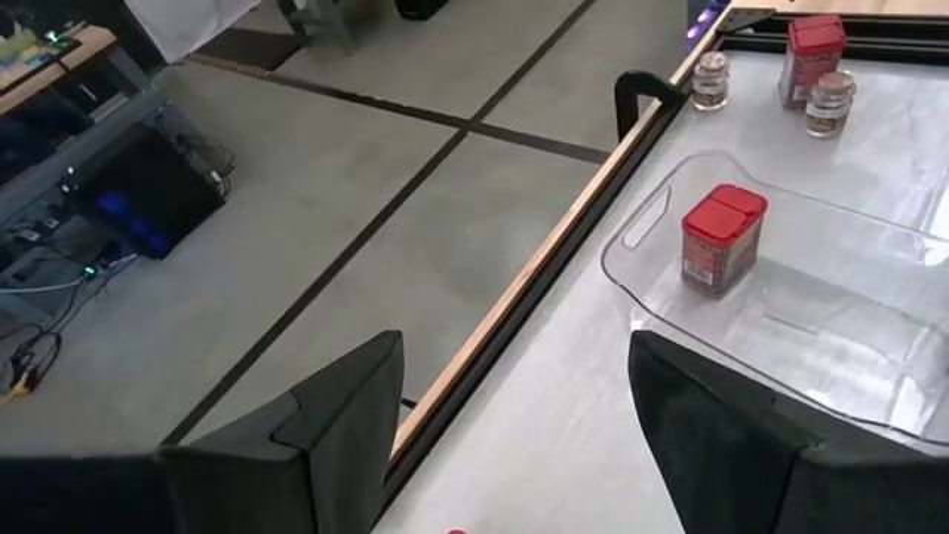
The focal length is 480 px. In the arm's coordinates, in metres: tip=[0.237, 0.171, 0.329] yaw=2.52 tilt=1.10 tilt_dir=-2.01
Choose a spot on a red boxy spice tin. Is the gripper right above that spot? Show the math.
Red boxy spice tin: pixel (722, 220)
Going straight down, the gripper lands: below the picture
Gap right in the picture ~ 0.126 m
Gap up in the picture ~ 0.249 m
Picture right, in the arm's axes = (cos(yaw), sin(yaw)) = (cos(2.52), sin(2.52)) = (-0.813, 0.582)
Picture up, in the arm's axes = (-sin(yaw), cos(yaw)) = (-0.582, -0.813)
Move = gap right * picture right + gap up * picture up = 0.126 * (-0.813, 0.582) + 0.249 * (-0.582, -0.813) = (-0.247, -0.129) m
New position = tip + move = (0.237, 0.171) + (-0.247, -0.129) = (-0.010, 0.042) m
Distance to move = sqrt((-0.247)**2 + (-0.129)**2) = 0.279 m
Lined up (within 0.02 m)? 0.279 >= 0.02, so no
